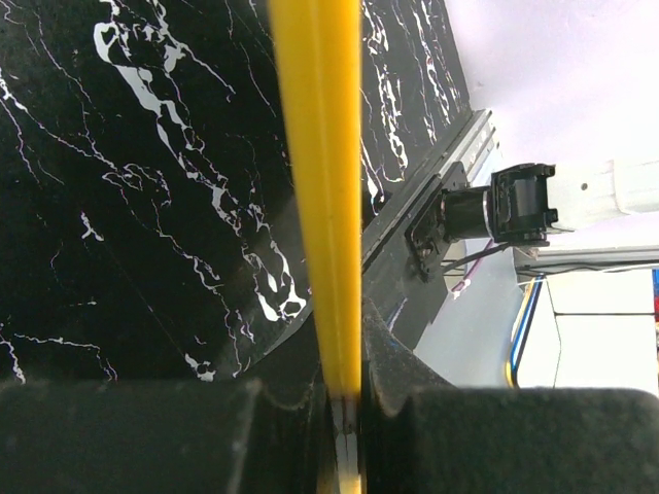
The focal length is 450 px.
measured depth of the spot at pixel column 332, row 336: 2.5 in
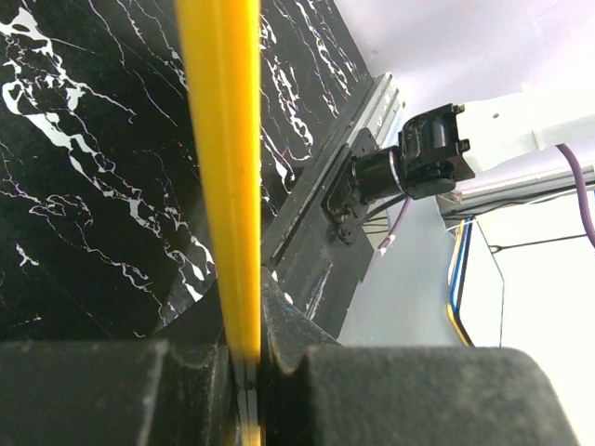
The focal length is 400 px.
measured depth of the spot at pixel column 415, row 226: 27.8 in
